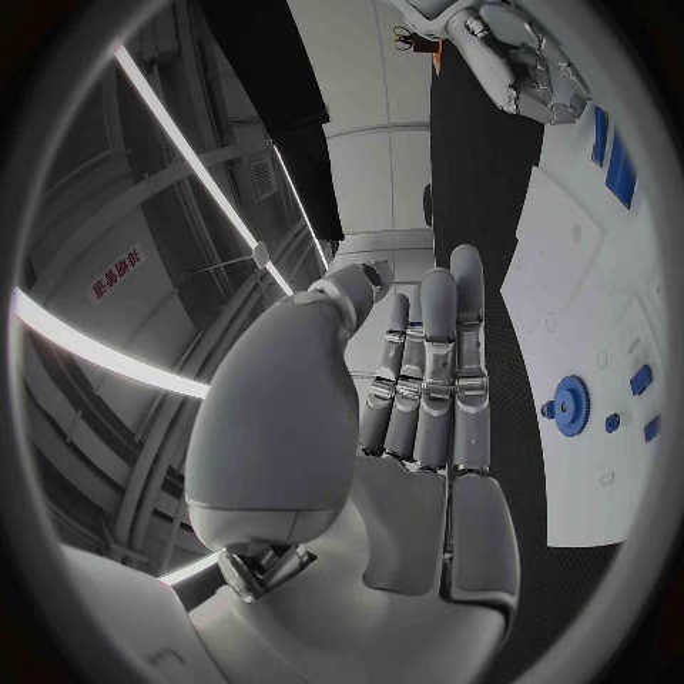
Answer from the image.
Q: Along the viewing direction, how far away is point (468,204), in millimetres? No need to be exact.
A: About 434 millimetres.
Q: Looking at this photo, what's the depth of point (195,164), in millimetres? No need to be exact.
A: About 1239 millimetres.
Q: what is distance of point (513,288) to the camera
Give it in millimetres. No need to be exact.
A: About 258 millimetres.
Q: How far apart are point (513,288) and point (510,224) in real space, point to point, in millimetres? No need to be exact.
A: About 91 millimetres.
